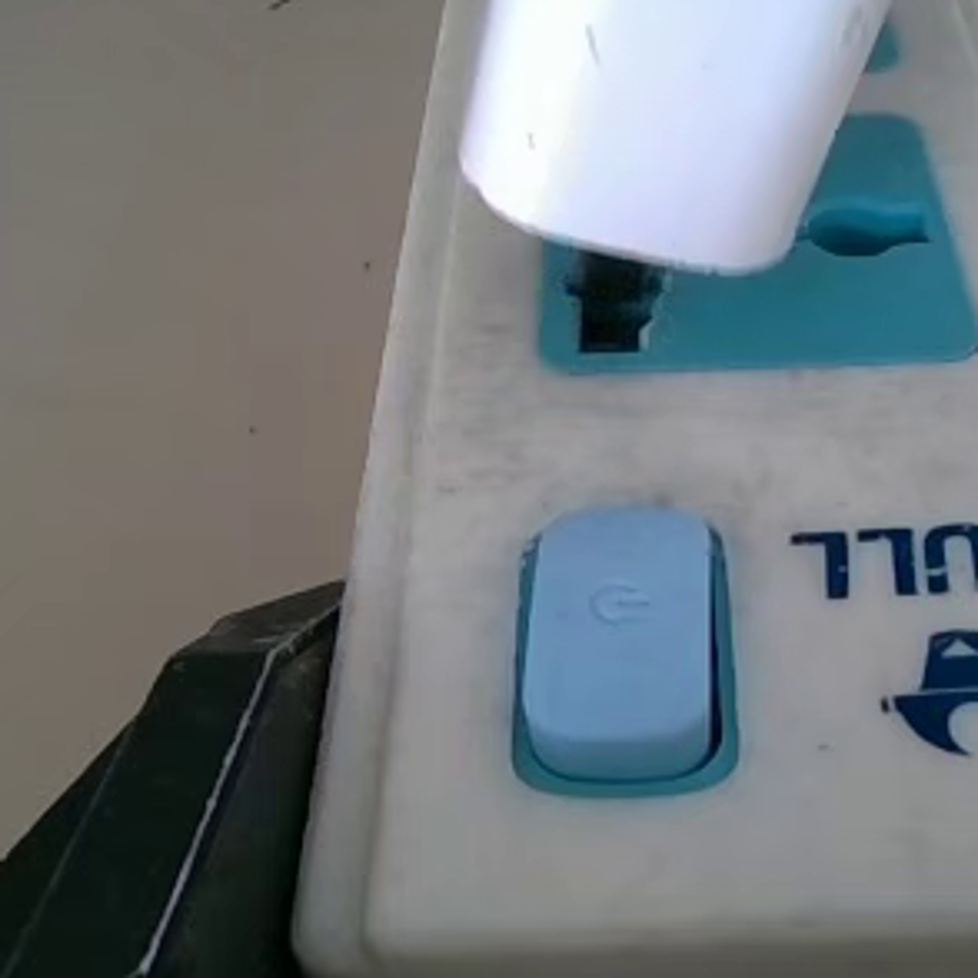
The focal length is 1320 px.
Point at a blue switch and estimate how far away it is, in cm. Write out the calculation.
Pixel: (620, 666)
Opposite edges: (523, 647), (713, 647)
Size in pixels = 713 - 523 = 190 px
Actual size ≈ 1.1 cm
Distance from the camera = focal length × actual size / size in pixels = 1320 × 1.1 / 190 = 7.6 cm
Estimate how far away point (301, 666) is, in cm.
8.1
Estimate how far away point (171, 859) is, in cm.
6.4
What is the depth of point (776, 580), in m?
0.083
